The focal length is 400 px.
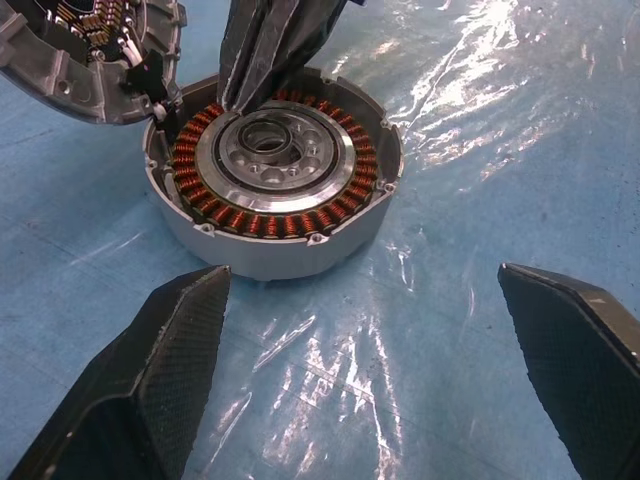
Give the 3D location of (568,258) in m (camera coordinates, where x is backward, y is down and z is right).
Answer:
(-0.166, 0.006, 0.105)

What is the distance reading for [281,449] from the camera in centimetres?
11.5

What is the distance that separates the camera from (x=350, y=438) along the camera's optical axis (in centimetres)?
11.8

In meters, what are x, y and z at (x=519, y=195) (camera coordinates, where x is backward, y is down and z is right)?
(-0.184, -0.023, 0.093)

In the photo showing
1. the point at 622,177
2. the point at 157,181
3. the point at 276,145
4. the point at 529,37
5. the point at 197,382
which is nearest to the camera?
the point at 197,382

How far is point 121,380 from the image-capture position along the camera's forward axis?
0.192 ft

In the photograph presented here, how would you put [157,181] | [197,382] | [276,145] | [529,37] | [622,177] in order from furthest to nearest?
1. [529,37]
2. [622,177]
3. [276,145]
4. [157,181]
5. [197,382]

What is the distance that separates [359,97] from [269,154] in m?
0.047

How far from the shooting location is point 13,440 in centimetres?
11.0

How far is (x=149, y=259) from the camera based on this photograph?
0.145 metres

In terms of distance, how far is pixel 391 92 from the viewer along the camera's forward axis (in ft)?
0.718

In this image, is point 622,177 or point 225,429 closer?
point 225,429

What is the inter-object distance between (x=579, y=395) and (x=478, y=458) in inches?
2.44

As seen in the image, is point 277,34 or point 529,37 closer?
point 277,34

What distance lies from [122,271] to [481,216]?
5.85 inches

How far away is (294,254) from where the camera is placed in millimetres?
123

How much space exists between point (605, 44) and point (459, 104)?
0.157 meters

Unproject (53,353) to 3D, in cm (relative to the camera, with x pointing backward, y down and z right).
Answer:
(-12.3, 3.5, -8.6)

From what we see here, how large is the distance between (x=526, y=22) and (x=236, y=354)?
314 millimetres

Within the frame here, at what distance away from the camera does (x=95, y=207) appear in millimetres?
156

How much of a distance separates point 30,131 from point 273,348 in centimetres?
15.2

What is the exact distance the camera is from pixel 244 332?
0.437 feet

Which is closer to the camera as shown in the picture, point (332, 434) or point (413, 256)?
point (332, 434)
